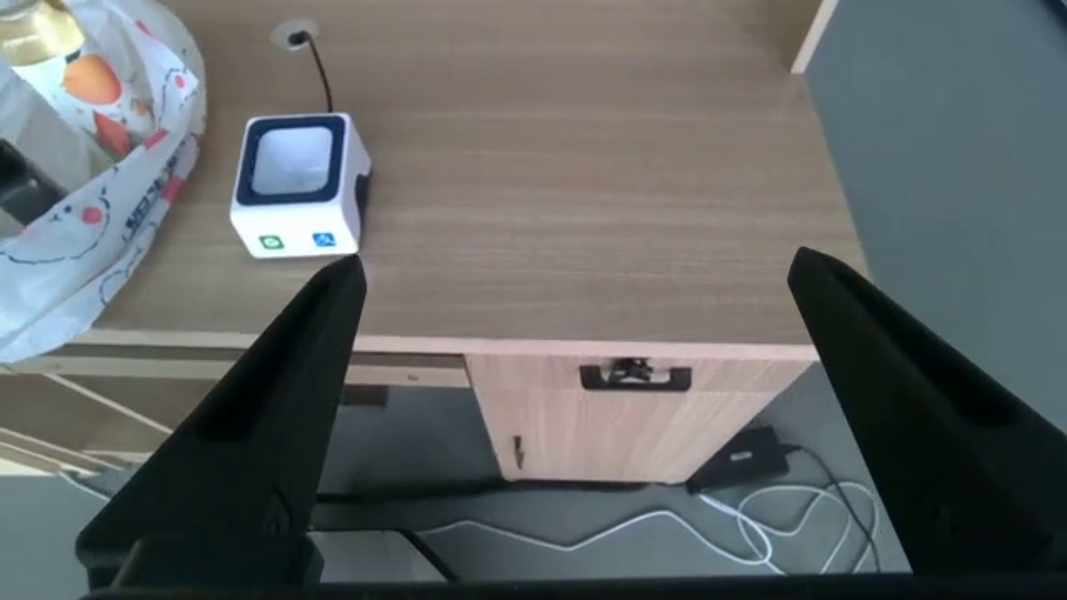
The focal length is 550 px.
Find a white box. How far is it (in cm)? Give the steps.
Pixel: (302, 189)
Opposite edges: (300, 115), (300, 255)
Apparent size = 255 - 115 = 140 px
Physical size ≈ 12.3 cm
Depth = focal length * physical size / apparent size = 550 * 12.3 / 140 = 48.3 cm
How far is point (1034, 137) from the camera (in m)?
1.570
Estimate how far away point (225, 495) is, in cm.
6.9
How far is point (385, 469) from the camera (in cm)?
107.2
